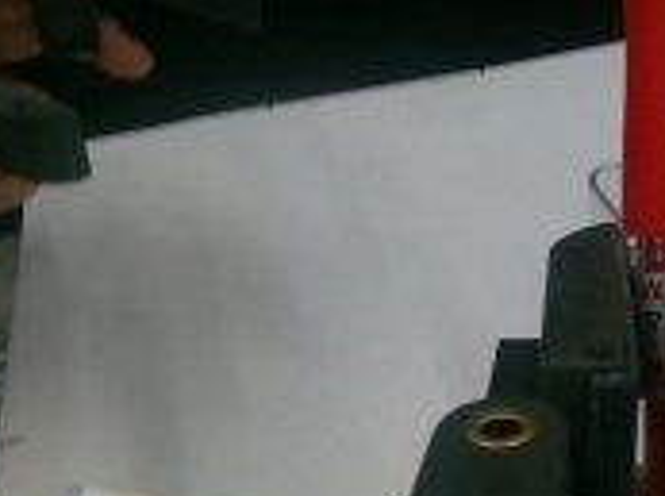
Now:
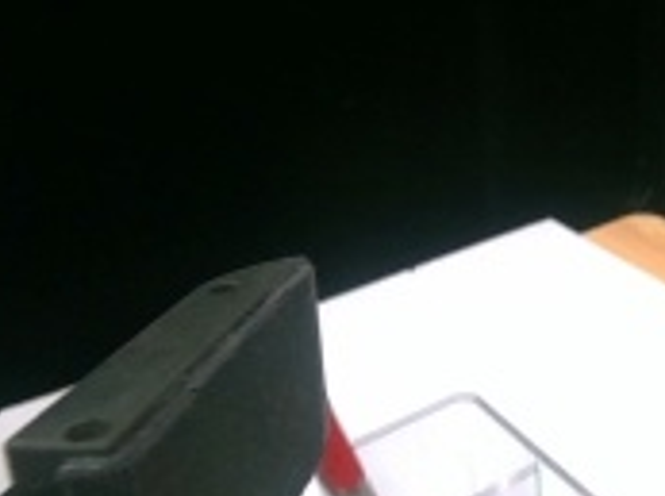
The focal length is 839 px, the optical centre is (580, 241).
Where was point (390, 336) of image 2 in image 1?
hidden
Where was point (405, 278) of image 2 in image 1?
hidden
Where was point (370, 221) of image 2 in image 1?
[594, 2]
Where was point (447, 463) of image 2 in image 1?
out of view
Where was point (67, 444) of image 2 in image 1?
on the gripper
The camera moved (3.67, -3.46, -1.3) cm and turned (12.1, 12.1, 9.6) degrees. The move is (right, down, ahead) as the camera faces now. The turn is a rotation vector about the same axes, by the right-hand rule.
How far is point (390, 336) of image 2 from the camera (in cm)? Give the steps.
Same point in image 1: hidden, so can't triangulate
Depth by eye ≈ 52.7 cm
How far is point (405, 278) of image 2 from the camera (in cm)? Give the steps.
Same point in image 1: hidden, so can't triangulate
Depth by eye ≈ 59.3 cm
